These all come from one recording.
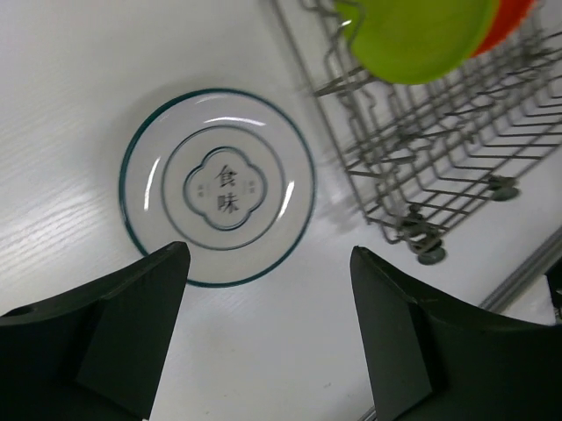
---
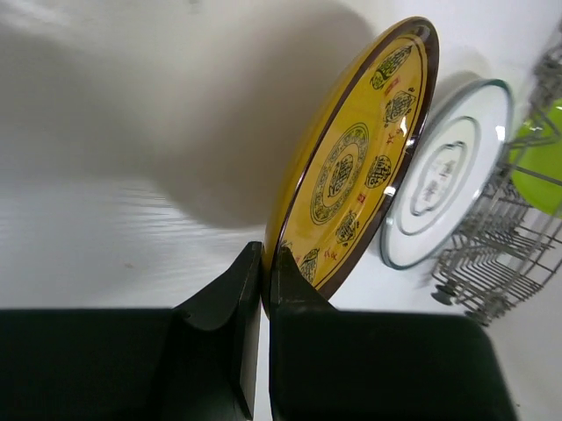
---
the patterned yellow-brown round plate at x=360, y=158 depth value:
19.3cm
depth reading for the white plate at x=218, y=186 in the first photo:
32.1cm
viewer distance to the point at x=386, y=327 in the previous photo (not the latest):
10.0cm
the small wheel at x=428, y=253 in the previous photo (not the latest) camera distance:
34.1cm
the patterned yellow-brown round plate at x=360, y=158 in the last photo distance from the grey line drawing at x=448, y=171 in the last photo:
17.0cm
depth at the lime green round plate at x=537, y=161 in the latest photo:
41.8cm
